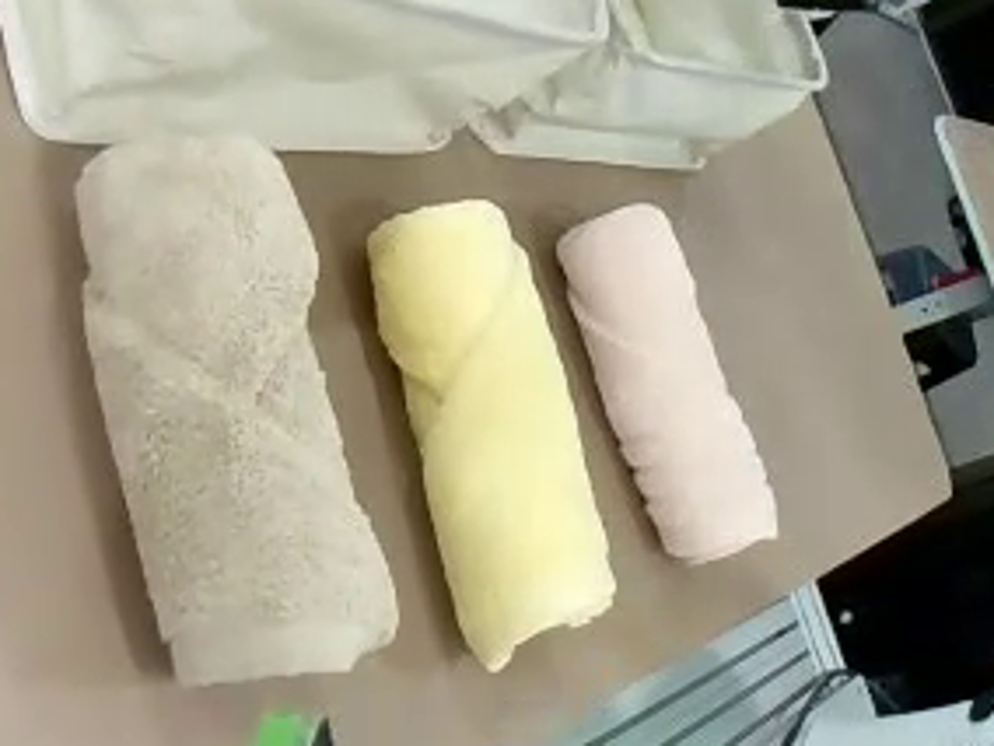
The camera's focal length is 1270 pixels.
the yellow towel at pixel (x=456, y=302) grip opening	73 millimetres.
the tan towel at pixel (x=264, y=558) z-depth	422 millimetres.
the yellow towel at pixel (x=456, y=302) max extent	204 millimetres.
